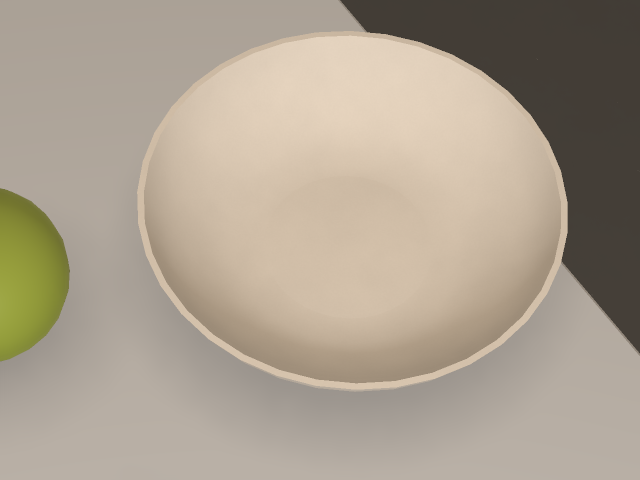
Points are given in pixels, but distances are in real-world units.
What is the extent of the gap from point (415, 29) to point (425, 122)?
1.235 meters

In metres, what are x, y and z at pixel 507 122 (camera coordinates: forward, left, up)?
(0.740, -0.090, 0.056)

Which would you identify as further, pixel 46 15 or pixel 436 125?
pixel 46 15

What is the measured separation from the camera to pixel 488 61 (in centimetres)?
195.3

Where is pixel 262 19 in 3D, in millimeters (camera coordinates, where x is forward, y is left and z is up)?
(815, 30, 116)

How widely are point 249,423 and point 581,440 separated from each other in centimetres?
14.9

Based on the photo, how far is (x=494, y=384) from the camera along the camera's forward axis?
0.704m

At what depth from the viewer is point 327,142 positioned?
765 millimetres

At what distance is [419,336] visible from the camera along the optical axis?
2.318 ft

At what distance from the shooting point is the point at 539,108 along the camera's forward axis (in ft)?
6.287

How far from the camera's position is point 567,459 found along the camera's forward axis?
686 mm

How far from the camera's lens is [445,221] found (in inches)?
29.35

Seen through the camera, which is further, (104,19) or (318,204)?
(104,19)

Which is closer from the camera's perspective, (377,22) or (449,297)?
(449,297)

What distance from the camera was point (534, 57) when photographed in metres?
1.960

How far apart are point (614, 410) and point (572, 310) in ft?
0.177

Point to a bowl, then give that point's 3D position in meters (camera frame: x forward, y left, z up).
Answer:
(352, 210), at (0.748, -0.016, 0.014)

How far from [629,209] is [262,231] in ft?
3.842
